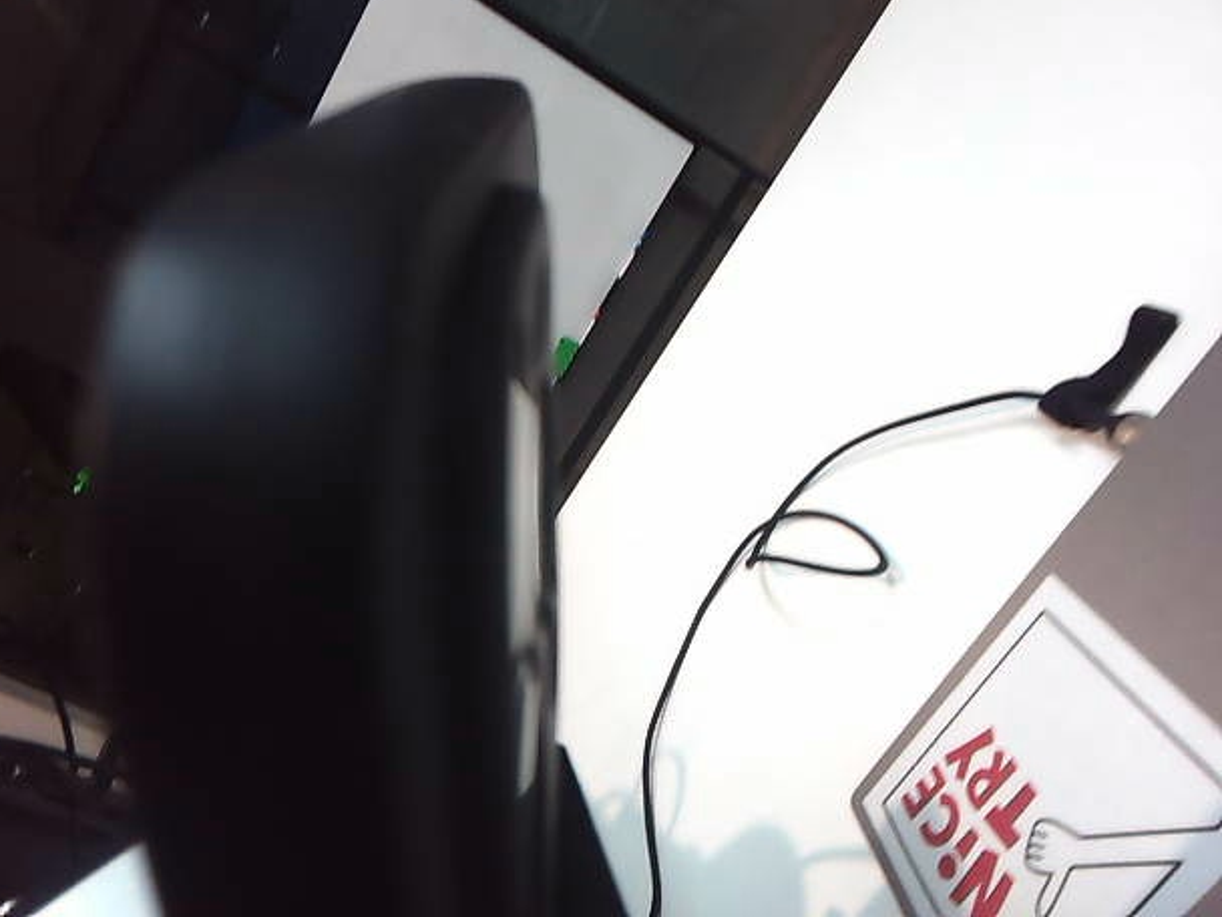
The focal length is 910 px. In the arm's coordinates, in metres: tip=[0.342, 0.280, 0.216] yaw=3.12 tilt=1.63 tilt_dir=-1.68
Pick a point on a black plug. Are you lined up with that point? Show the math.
Black plug: at (1122, 364)
Where the gripper would land, going straight down: below the image
Error right in the image ~ 0.076 m
Error up in the image ~ 0.213 m
Image right, in the arm's axes = (cos(yaw), sin(yaw)) = (cos(3.12), sin(3.12)) = (-1.000, 0.022)
Image up, in the arm's axes = (-sin(yaw), cos(yaw)) = (-0.022, -1.000)
Move = error right * image right + error up * image up = 0.076 * (-1.000, 0.022) + 0.213 * (-0.022, -1.000) = (-0.081, -0.211) m
Goal = tip + move = (0.342, 0.280) + (-0.081, -0.211) = (0.261, 0.069) m
Distance to move = sqrt((-0.081)**2 + (-0.211)**2) = 0.226 m
Lined up (within 0.02 m)? 0.226 >= 0.02, so no
